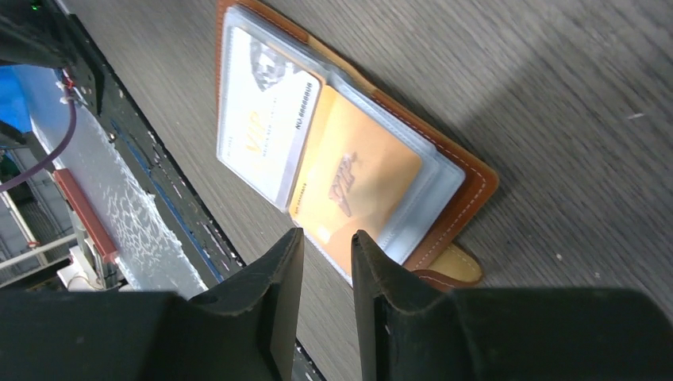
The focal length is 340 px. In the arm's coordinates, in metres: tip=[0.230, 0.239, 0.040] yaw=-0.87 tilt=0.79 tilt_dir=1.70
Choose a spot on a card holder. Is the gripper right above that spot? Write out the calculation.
Card holder: pixel (442, 265)
Spot straight below the gripper: (353, 217)
Offset right in the image ≈ 0.043 m
Offset up in the image ≈ -0.010 m
Image right, in the arm's axes = (cos(yaw), sin(yaw)) = (cos(-0.87), sin(-0.87)) = (0.645, -0.764)
Image up, in the arm's axes = (-sin(yaw), cos(yaw)) = (0.764, 0.645)
Move = offset right * image right + offset up * image up = 0.043 * (0.645, -0.764) + (-0.010) * (0.764, 0.645) = (0.020, -0.039) m
New position = tip + move = (0.230, 0.239) + (0.020, -0.039) = (0.250, 0.200) m
Distance to move = sqrt(0.020^2 + (-0.039)^2) = 0.044 m
Lined up (within 0.02 m)? 0.044 >= 0.02, so no
